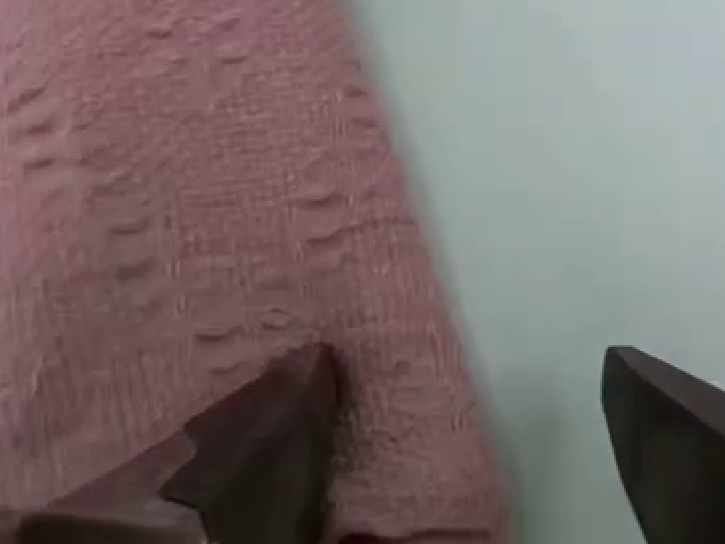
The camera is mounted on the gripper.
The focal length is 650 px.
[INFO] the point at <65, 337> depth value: 114mm
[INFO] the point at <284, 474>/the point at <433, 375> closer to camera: the point at <284, 474>
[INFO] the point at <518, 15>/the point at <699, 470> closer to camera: the point at <699, 470>
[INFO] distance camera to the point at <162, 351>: 114mm
